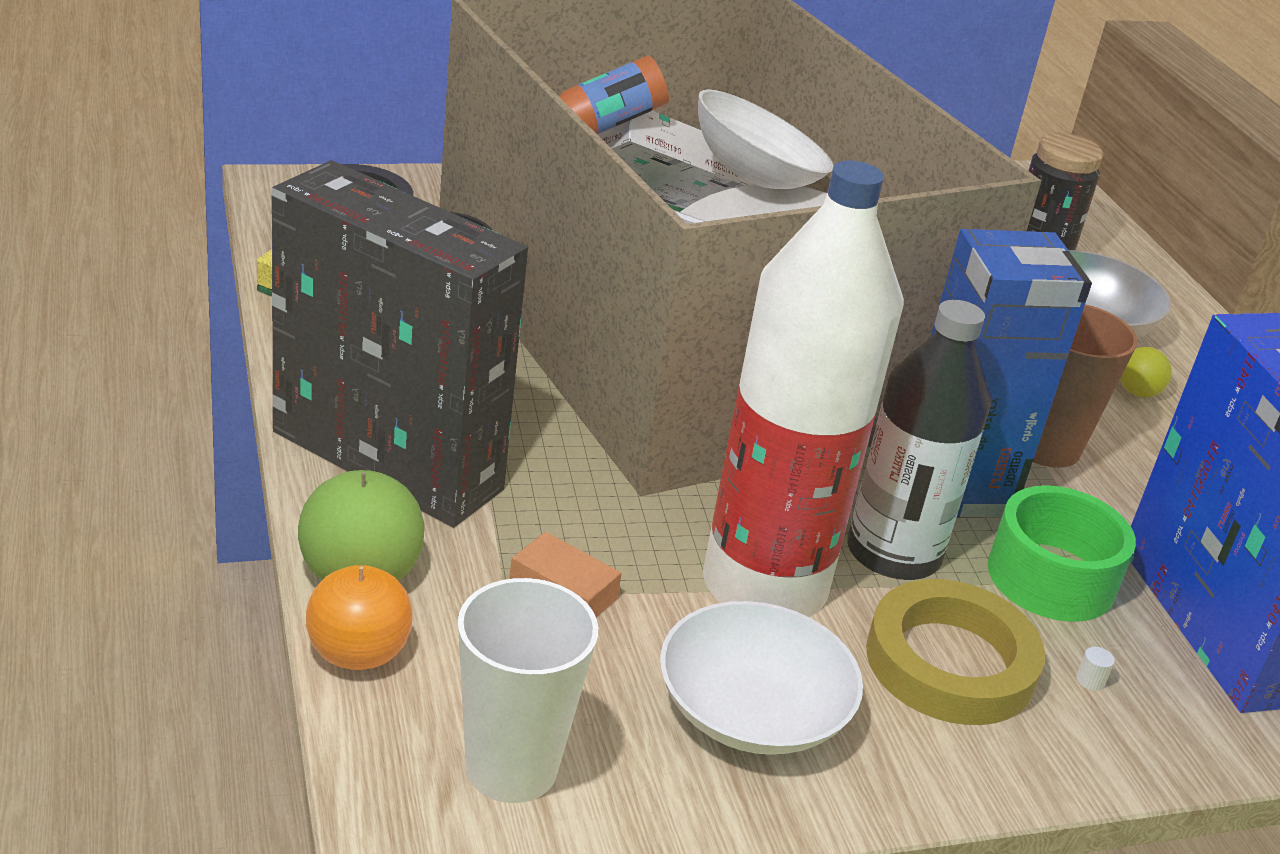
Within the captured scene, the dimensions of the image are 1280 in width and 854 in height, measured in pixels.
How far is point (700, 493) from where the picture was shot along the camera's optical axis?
1178 mm

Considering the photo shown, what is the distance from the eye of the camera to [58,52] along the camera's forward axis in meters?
3.060

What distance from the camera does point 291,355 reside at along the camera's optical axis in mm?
1122

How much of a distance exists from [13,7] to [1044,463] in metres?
2.639

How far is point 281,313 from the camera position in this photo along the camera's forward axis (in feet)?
3.637

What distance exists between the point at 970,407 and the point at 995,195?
7.57 inches

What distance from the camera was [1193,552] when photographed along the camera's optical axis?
1100 millimetres

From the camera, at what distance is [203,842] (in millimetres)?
1607

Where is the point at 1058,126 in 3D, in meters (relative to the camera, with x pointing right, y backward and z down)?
(0.882, -3.388, -0.633)

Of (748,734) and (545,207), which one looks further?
(545,207)

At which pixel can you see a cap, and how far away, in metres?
(1095,668), 1.048 metres

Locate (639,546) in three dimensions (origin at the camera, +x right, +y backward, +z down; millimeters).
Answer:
(0, -1119, 83)

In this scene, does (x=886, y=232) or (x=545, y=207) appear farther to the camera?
(x=545, y=207)

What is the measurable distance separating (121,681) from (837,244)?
1148 millimetres

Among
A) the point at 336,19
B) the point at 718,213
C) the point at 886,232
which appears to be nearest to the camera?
the point at 886,232

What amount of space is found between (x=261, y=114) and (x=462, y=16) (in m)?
0.400

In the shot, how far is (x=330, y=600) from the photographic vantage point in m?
0.956

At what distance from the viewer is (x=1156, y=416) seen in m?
1.346
